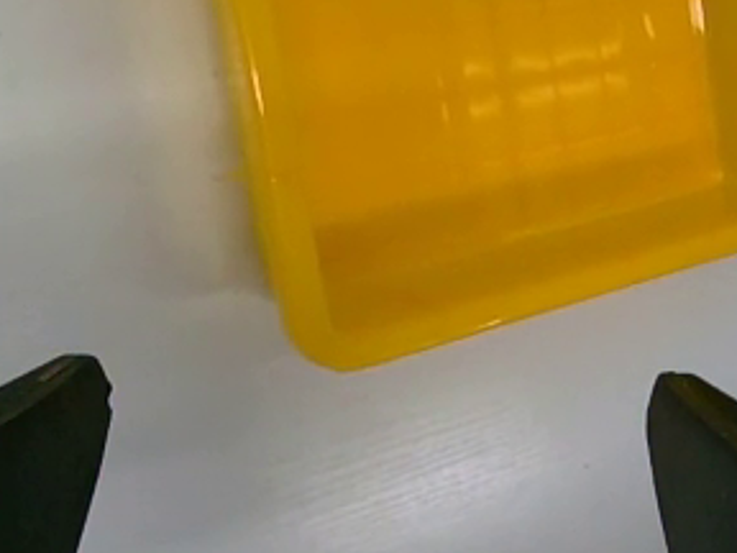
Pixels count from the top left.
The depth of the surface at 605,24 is 409 mm.
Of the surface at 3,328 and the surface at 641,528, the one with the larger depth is the surface at 641,528.
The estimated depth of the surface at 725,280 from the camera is 451 mm.
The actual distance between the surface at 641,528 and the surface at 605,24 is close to 218 mm.
